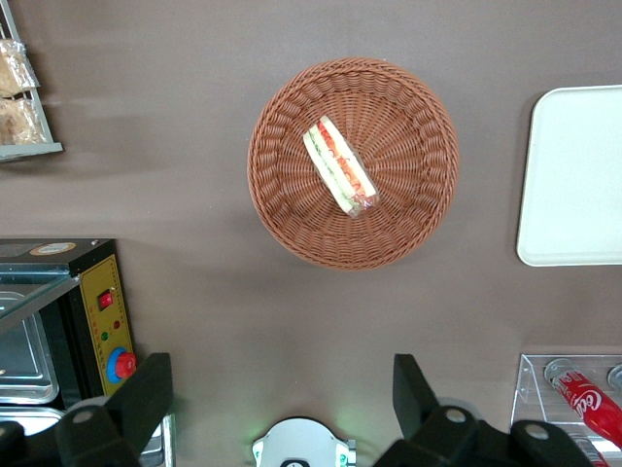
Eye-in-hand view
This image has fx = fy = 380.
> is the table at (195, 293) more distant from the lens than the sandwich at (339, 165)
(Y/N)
Y.
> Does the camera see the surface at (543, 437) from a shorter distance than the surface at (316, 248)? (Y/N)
Y.
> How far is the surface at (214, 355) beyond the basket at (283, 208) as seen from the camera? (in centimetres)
Close to 11.6 cm.
